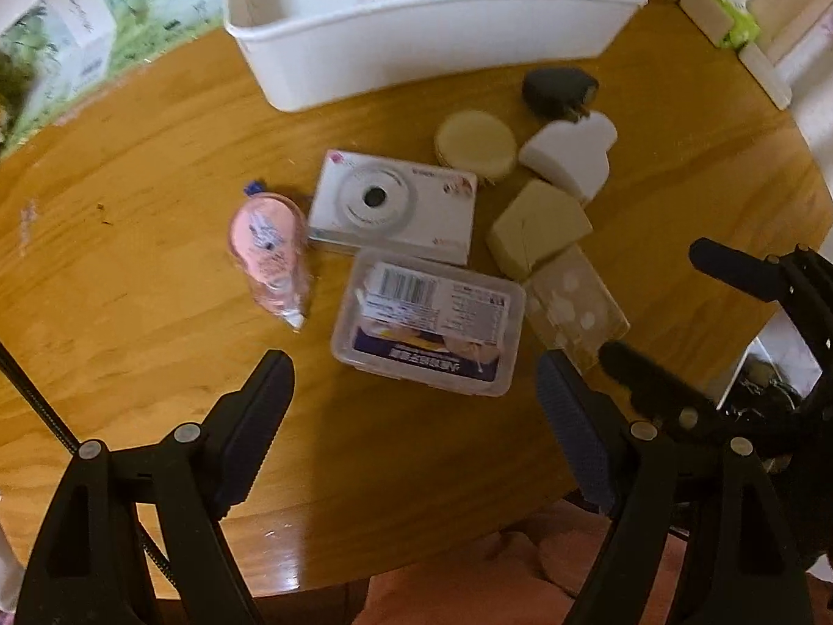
Sorting the image centre and the black charger by x ascending, which comes first, the object or the centre?
the centre
Does nudging the pink tape dispenser toward the right edge of the picture mean closing in on the black charger sideways?
yes
On which side should I place a label so it stays clear of the pink tape dispenser, right or left?
right
